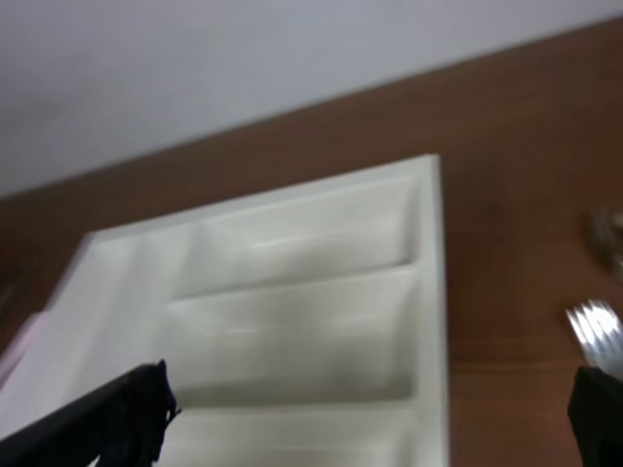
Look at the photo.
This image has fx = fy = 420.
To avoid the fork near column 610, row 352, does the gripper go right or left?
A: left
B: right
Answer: A: left
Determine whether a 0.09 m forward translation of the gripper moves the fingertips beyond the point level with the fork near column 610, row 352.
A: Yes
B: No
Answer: B: No
